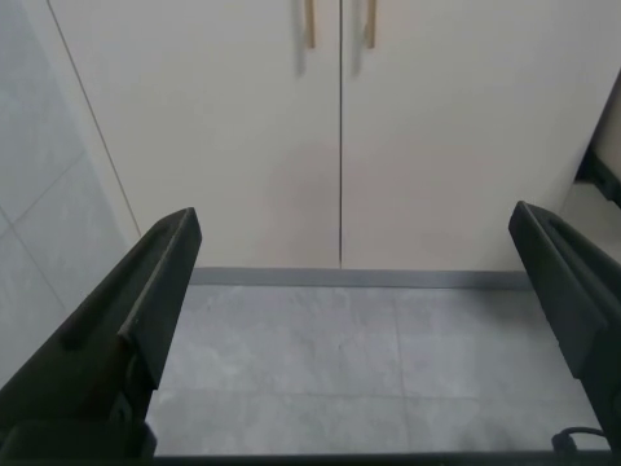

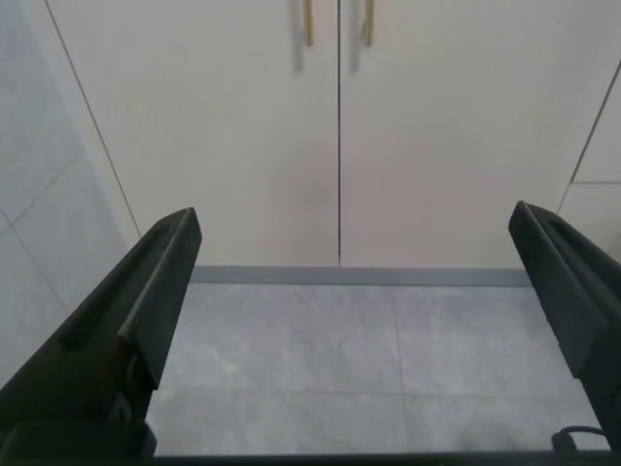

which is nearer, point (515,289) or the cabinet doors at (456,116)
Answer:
the cabinet doors at (456,116)
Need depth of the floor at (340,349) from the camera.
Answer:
89.7 centimetres
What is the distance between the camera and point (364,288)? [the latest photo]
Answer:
103.5 centimetres
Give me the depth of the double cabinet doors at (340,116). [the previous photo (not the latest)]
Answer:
69.0 centimetres
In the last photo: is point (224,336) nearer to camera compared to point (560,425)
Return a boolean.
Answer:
false
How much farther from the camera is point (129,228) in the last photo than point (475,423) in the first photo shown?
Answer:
11.7 centimetres
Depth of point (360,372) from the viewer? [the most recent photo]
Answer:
85.2 centimetres
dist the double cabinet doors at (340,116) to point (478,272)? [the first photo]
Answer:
53.4 centimetres
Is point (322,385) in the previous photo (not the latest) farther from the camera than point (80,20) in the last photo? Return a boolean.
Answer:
true
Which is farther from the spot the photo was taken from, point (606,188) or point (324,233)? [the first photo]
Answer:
point (324,233)
